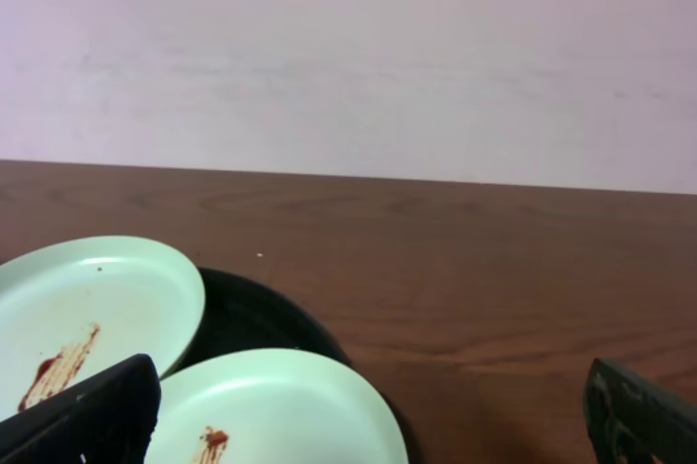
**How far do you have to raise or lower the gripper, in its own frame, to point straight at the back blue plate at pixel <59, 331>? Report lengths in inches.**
down by 4.9 in

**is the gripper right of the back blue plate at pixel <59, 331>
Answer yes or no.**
yes

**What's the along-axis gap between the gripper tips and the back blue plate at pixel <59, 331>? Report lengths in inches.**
7.3 in

